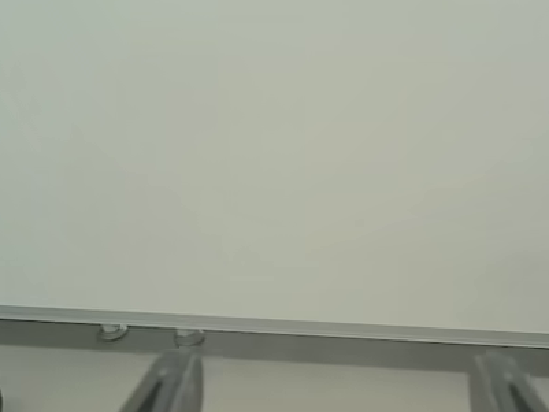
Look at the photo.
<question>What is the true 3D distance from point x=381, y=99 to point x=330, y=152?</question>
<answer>2.6 in</answer>
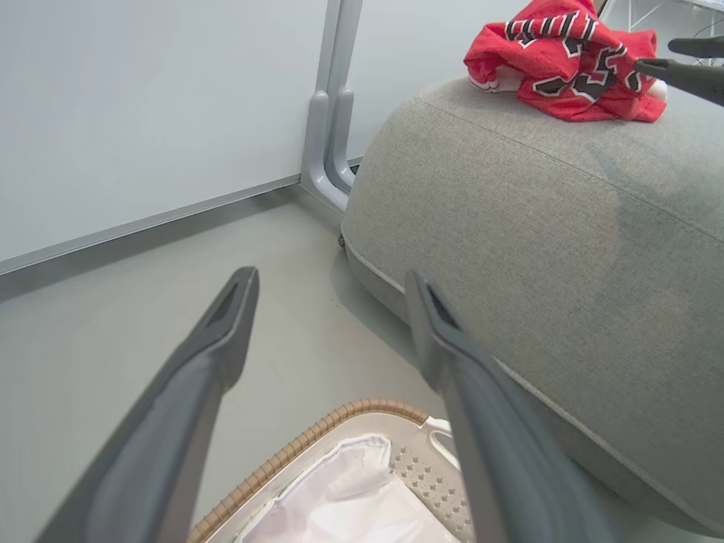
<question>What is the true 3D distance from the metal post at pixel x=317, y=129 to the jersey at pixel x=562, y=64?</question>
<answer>15.1 in</answer>
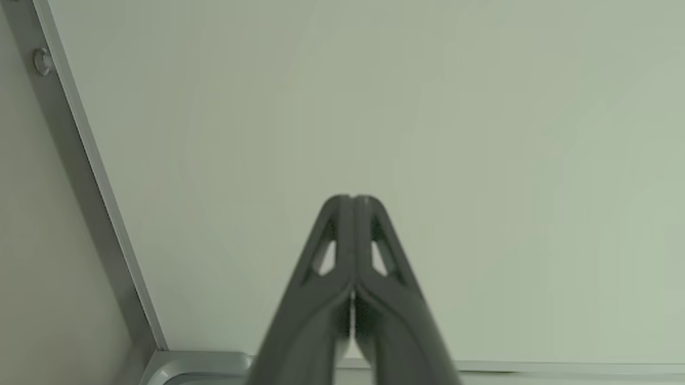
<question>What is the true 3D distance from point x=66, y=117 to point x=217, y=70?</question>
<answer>10.7 in</answer>
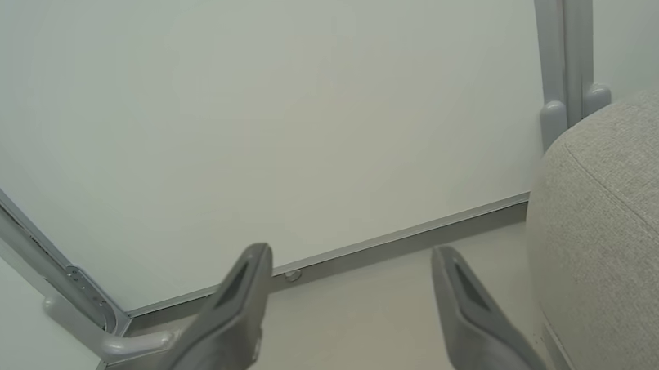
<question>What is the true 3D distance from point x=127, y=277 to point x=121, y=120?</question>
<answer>13.0 in</answer>
